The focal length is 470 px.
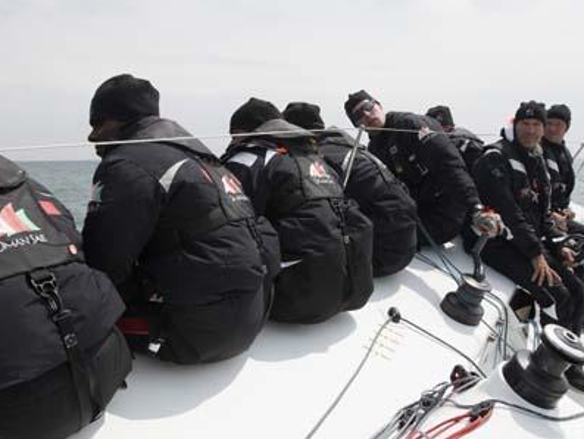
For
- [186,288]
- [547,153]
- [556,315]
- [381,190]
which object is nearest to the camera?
[186,288]

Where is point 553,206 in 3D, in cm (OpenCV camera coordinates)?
(247, -11, 486)

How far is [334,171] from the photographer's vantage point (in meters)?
2.79

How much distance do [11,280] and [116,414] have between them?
2.19 ft

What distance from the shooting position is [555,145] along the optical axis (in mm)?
4836

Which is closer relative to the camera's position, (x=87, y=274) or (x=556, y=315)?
(x=87, y=274)

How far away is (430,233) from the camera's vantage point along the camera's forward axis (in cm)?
383

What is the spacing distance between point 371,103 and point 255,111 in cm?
167

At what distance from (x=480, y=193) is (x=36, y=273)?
11.4ft

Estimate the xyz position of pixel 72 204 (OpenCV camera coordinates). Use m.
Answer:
(-5.64, -0.41, 11.50)

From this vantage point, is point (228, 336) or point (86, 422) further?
point (228, 336)

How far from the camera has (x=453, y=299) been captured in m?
2.92

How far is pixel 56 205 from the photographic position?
1.47 metres

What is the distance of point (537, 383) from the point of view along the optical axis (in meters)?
1.64

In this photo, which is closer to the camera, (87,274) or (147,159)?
(87,274)

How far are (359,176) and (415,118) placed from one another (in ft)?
3.84

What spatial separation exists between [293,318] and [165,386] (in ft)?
2.54

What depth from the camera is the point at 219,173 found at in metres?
1.93

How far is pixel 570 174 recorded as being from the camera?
4922 mm

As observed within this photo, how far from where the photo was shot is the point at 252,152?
7.97 feet

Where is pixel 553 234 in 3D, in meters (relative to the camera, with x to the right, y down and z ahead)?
(2.06, 0.14, 4.05)

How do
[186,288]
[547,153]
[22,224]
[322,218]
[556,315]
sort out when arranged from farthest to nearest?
[547,153]
[556,315]
[322,218]
[186,288]
[22,224]

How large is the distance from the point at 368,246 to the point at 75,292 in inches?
60.8
